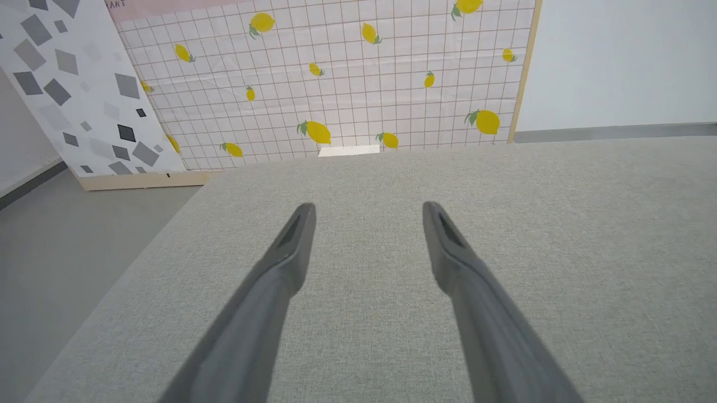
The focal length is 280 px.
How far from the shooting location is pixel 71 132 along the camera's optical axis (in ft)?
3.320

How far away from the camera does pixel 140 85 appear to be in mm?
891

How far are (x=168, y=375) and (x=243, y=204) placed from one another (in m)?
0.219

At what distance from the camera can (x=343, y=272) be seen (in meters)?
0.262

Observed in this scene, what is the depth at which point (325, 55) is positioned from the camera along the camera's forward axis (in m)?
0.822

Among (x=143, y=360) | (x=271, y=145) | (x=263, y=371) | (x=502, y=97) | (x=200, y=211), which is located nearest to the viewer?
(x=263, y=371)

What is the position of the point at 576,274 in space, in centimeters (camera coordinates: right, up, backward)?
(19.2, -7.5, -23.3)

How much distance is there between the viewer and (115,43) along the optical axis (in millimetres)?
817

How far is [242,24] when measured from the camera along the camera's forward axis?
0.781m

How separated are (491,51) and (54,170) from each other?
2127mm

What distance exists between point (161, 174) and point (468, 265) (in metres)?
1.328

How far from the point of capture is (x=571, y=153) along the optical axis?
412 mm

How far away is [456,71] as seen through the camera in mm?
833

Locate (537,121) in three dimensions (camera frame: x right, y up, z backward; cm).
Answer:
(72.2, 27.5, -108.4)

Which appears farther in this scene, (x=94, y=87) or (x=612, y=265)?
(x=94, y=87)

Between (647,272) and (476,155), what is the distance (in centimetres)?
25.4

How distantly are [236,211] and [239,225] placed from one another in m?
0.036

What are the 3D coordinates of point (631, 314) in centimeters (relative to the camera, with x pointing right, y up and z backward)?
(21.4, -9.9, -20.2)

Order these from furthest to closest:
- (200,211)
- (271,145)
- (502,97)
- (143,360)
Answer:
(271,145), (502,97), (200,211), (143,360)

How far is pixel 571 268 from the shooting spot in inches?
9.41

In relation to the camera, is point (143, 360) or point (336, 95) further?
point (336, 95)

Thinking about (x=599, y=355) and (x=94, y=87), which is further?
(x=94, y=87)

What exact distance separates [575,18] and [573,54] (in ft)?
0.392
